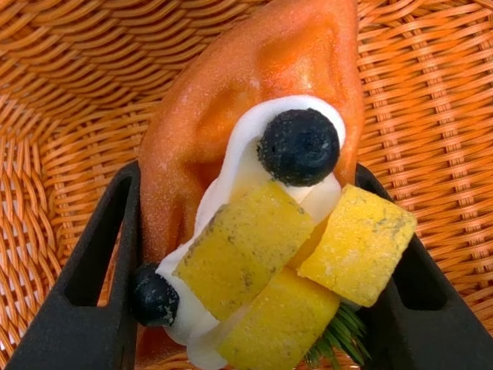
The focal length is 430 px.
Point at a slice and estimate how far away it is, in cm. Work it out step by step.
Location: (351, 263)
Edge pixels: (334, 291), (384, 199)
Apparent size = sqrt((384 - 334)^2 + (291 - 199)^2) = 105 px
Actual size ≈ 2.0 cm
Distance from the camera = focal length * actual size / apparent size = 430 * 2.0 / 105 = 8.2 cm
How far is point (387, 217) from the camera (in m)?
0.082
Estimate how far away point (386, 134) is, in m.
0.192
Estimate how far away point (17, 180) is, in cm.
22.3
